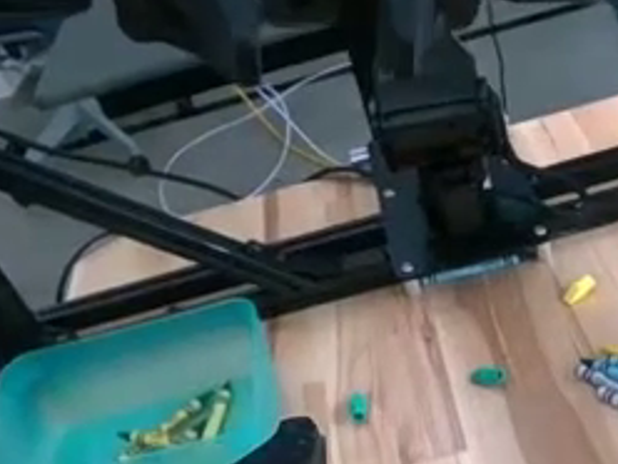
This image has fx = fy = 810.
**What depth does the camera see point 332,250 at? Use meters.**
0.679m

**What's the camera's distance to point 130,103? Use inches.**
40.2in

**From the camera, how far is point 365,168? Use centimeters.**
77.8cm

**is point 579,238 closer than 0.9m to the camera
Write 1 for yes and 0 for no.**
1

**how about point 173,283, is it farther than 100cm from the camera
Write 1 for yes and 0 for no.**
0

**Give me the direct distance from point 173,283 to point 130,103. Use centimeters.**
38.9cm

